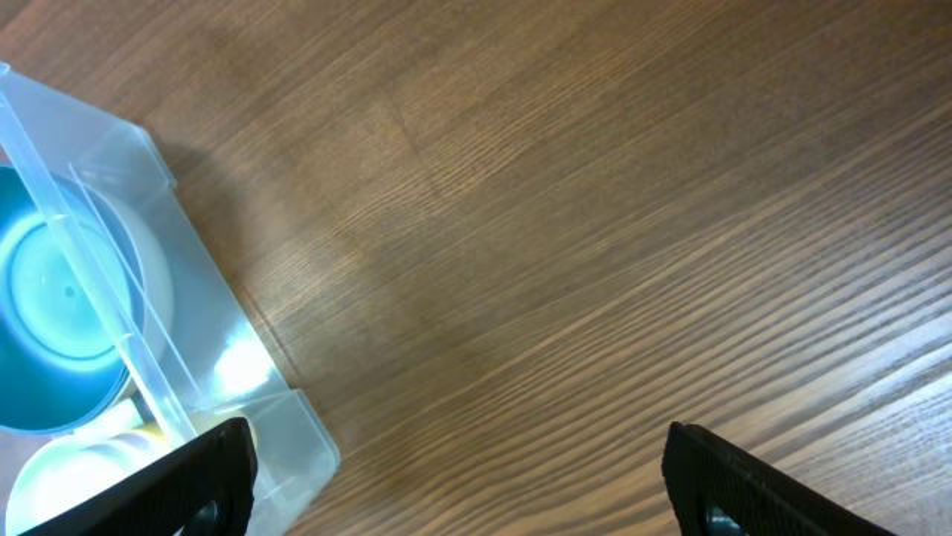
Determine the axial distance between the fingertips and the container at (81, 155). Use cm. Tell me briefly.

24.9 cm along the approach axis.

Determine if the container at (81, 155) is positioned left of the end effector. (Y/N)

Y.

